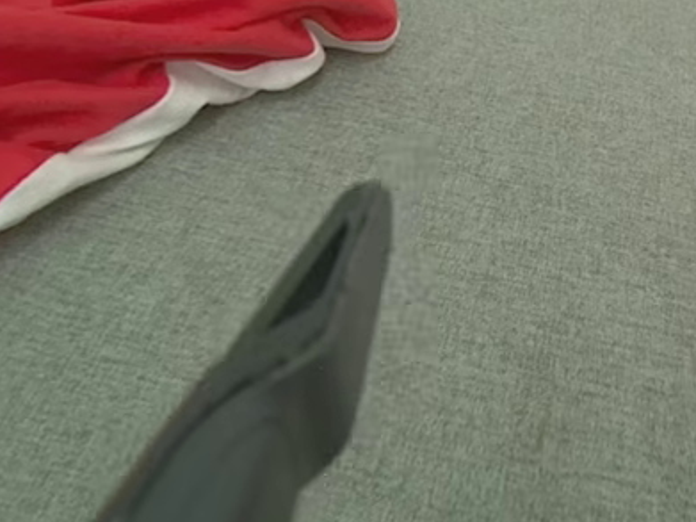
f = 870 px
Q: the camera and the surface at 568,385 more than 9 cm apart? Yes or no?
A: yes
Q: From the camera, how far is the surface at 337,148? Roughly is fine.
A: approximately 24 cm
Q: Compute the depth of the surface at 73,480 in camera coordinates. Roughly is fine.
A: approximately 18 cm
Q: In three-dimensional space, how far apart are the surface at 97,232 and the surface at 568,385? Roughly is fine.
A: approximately 12 cm
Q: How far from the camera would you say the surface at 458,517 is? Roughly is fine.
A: approximately 17 cm
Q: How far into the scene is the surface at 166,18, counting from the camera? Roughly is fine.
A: approximately 23 cm
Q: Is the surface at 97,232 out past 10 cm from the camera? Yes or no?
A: yes
